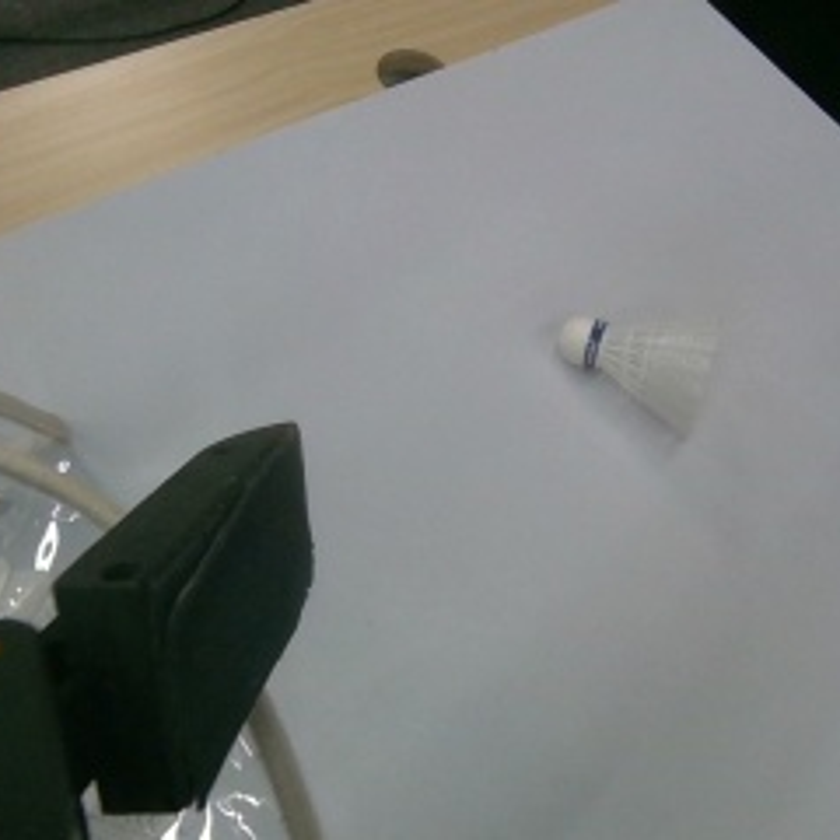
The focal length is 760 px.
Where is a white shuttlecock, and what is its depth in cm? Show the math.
Position in the image: (652, 358)
Opposite edges: (556, 348), (706, 383)
Size in the image = √((706 - 556)² + (383 - 348)²) = 154 px
Physical size ≈ 8.0 cm
Distance = focal length × physical size / size in the image = 760 × 8.0 / 154 = 39.5 cm
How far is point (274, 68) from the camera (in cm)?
46.6
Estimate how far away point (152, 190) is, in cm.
38.0
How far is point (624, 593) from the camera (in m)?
0.357
